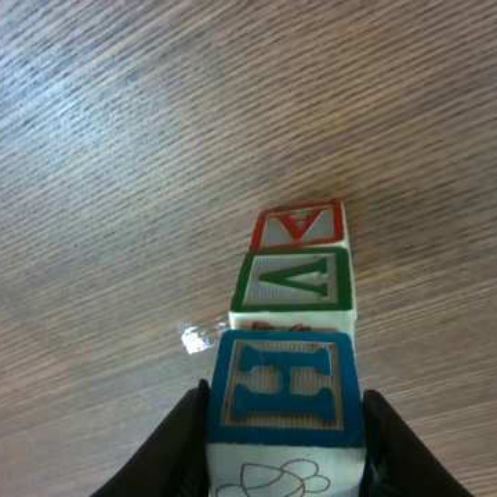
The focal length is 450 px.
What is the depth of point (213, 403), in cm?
8.7
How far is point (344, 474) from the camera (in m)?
0.080
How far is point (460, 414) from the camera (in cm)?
20.5
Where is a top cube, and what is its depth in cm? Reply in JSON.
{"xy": [305, 225], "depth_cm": 14.1}
